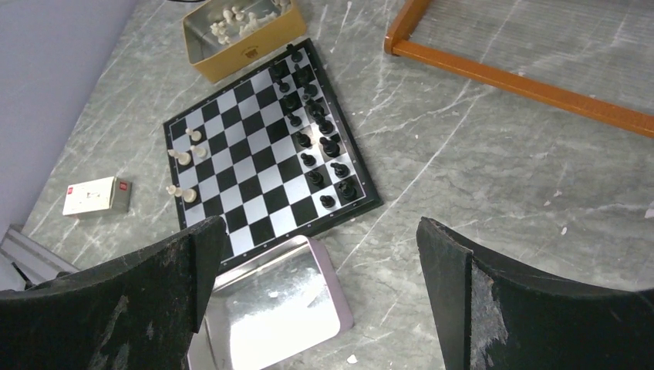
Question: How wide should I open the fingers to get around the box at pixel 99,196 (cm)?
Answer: I'd say 5.8 cm.

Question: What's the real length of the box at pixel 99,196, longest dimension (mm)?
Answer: 113 mm.

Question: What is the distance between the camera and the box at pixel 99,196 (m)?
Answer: Roughly 0.534 m.

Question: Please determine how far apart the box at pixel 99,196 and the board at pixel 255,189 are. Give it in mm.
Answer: The distance is about 282 mm.

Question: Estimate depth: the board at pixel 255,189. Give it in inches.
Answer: Somewhere near 18.0 in.

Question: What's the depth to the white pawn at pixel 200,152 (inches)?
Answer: It's about 19.7 in away.

